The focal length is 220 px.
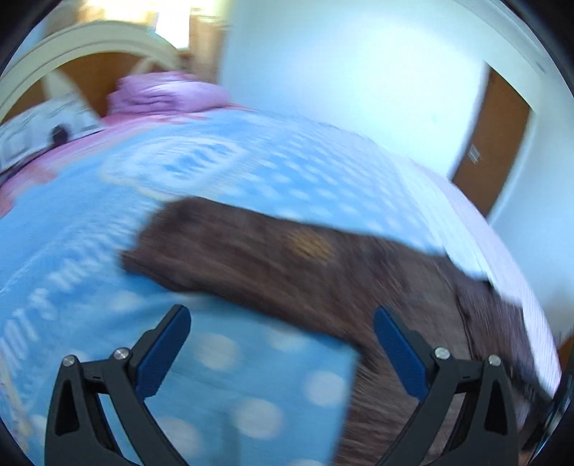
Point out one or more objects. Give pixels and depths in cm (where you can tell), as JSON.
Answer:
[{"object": "headboard", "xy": [89, 53]}, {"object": "folded purple blanket", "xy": [168, 93], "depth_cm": 67.6}]

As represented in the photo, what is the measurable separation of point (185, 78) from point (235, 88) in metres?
1.127

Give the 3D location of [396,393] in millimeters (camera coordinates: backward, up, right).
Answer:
(-131, -123, 96)

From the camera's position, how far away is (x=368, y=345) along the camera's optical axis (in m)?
0.159

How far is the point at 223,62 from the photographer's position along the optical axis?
1.379 metres

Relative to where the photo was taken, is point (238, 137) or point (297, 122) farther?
point (297, 122)

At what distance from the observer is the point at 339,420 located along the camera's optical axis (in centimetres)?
11.4

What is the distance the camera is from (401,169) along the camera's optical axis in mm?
759

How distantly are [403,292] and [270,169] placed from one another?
1.053 feet

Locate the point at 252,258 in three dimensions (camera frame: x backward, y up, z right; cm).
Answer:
(-21.7, -1.4, -2.8)

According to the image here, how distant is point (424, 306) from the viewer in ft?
0.686

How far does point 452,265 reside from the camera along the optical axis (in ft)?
0.946

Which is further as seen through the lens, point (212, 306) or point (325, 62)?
point (325, 62)

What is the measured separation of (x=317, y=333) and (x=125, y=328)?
156 millimetres

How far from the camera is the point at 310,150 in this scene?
57.4 centimetres

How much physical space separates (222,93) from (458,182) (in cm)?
237.3

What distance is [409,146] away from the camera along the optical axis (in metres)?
1.766

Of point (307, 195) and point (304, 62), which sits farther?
point (304, 62)
